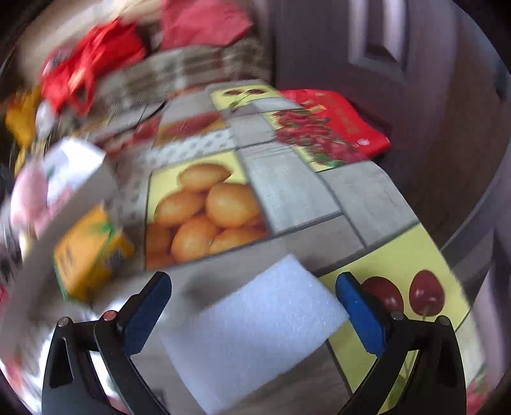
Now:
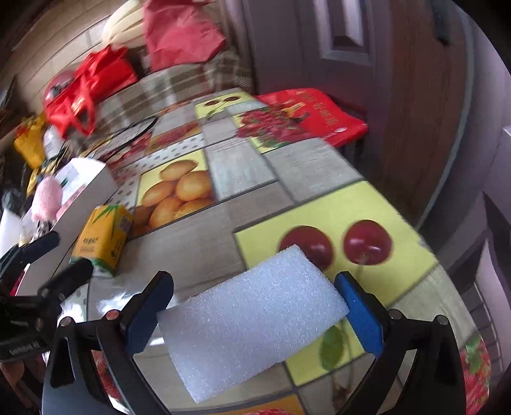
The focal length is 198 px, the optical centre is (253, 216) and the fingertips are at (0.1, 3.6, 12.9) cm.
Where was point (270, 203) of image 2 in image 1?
[340, 245]
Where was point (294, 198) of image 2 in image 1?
[363, 240]
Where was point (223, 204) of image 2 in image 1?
[281, 239]
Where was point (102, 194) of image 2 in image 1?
[99, 197]
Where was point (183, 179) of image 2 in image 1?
[215, 192]
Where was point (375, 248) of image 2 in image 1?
[432, 299]
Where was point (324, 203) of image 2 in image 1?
[391, 249]
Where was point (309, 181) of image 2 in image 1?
[374, 219]
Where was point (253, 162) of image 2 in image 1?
[309, 183]
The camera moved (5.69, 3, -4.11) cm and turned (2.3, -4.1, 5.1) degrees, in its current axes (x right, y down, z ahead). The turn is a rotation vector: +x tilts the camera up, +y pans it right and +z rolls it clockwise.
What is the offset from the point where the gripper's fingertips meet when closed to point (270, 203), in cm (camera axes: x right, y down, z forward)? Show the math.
Match in image 1: (340, 245)
Lens distortion: small
Corrected for the turn = (340, 245) rotated by (-2.3, 4.1, -5.1) degrees = (361, 245)
Shift in x = 361 − 270 = 91 px
Pixels from centre = 361 − 253 = 108 px
Depth = (focal length × move right − pixels from centre × move ahead) ÷ shift = (198 × 5.69 − 108 × (-4.11)) ÷ 91 = (1126.62 − (-443.88)) ÷ 91 = 1570.5 ÷ 91 = 17.3 cm
Right of the camera = (x − centre x) × depth ÷ focal length = (270 − 253) × 17.3 ÷ 198 = 1.5 cm
Down from the camera = (y − centre y) × depth ÷ focal length = (203 − 216) × 17.3 ÷ 198 = -1.1 cm
From the fingertips = (right, down, depth) − fingertips = (1.5, -1.1, 17.3) − (0.1, 3.6, 12.9) = (1.4, -4.7, 4.4) cm
Between the fingers? no
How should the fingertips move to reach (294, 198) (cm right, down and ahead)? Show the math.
Match in image 1: (363, 240)
Lens distortion: too large to triangulate
Depth ≈ 16.2 cm
Right of the camera = (x − centre x) × depth ÷ focal length = (294 − 253) × 16.2 ÷ 198 = 3.4 cm
Down from the camera = (y − centre y) × depth ÷ focal length = (198 − 216) × 16.2 ÷ 198 = -1.5 cm
From the fingertips = (right, down, depth) − fingertips = (3.4, -1.5, 16.2) − (0.1, 3.6, 12.9) = (3.3, -5.1, 3.3) cm
Between the fingers? no
